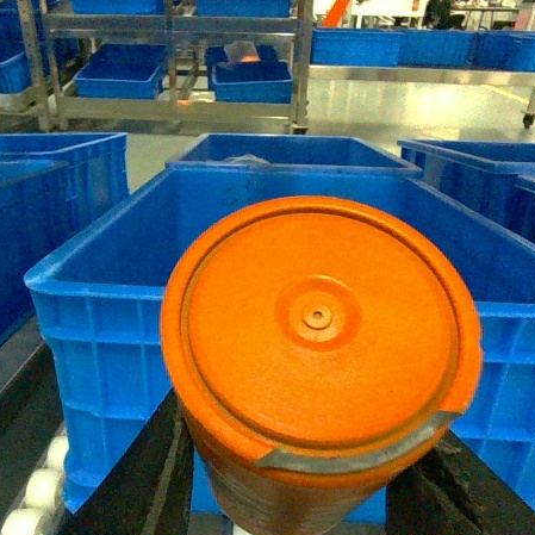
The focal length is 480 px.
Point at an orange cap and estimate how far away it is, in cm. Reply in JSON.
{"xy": [319, 327], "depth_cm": 6.4}
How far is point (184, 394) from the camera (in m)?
0.063
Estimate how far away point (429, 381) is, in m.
0.062
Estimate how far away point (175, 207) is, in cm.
64.0
